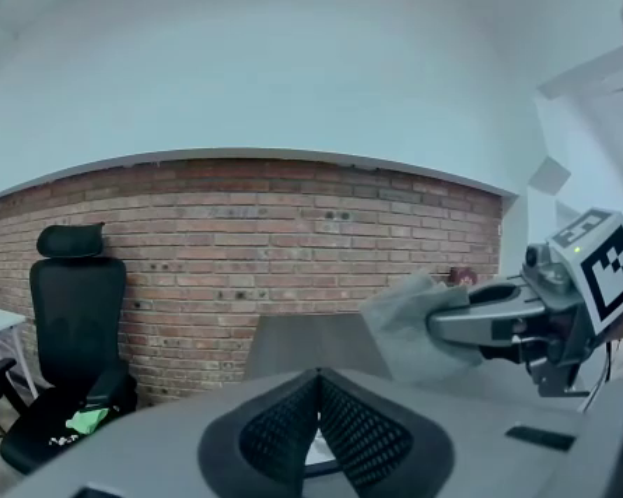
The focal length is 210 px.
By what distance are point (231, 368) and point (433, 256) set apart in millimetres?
1144

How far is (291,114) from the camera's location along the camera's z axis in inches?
28.97

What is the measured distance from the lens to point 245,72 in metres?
0.70

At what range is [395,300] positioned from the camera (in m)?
0.19

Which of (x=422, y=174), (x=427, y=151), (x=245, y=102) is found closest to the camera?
(x=245, y=102)

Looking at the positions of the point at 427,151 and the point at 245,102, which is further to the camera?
the point at 427,151

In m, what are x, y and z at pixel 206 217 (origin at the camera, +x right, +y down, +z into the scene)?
(-0.448, -0.138, 0.851)

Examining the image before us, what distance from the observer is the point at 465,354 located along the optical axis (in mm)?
162

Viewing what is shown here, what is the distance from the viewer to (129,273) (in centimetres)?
80.9

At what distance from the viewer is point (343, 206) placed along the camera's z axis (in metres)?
0.93

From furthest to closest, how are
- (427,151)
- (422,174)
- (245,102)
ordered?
(422,174), (427,151), (245,102)

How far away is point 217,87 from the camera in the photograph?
696mm

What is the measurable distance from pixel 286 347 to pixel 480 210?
125.6cm

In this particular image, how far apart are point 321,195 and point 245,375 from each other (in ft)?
2.42

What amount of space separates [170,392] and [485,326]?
1.32 metres

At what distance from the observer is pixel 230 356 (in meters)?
0.88

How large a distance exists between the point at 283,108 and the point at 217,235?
57.7cm

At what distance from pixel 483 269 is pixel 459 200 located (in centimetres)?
43.9

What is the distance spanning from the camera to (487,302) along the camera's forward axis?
162 mm

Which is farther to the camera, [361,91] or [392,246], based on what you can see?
[392,246]

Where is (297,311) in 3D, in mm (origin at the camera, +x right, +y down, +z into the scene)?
(-63, 278, 914)

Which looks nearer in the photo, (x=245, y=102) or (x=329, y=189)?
(x=245, y=102)

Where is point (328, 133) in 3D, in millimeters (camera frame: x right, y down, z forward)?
(63, -442, 755)
